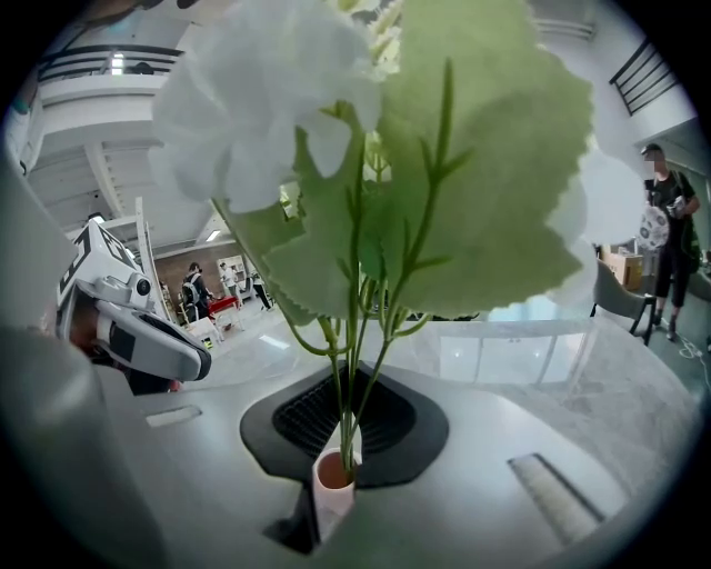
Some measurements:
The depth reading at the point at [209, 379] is 350 millimeters.
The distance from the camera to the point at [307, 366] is 382 millimeters.
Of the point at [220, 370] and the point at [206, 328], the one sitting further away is the point at [206, 328].
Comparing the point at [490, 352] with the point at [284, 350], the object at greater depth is the point at [284, 350].
